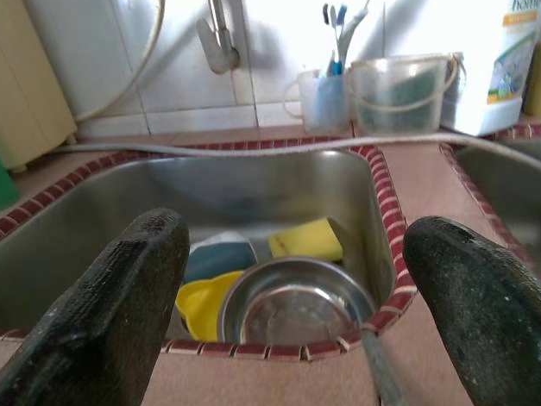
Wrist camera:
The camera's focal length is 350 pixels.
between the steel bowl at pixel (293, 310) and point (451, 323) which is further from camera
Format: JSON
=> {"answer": "steel bowl at pixel (293, 310)"}
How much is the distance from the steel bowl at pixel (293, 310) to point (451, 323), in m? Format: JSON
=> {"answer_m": 0.283}
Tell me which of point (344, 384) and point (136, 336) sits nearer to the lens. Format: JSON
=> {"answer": "point (136, 336)"}
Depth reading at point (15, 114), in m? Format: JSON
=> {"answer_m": 0.450}
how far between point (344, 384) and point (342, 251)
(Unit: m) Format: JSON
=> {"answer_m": 0.292}
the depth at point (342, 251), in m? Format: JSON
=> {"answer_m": 0.454}
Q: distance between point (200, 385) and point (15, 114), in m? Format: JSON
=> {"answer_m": 0.454}
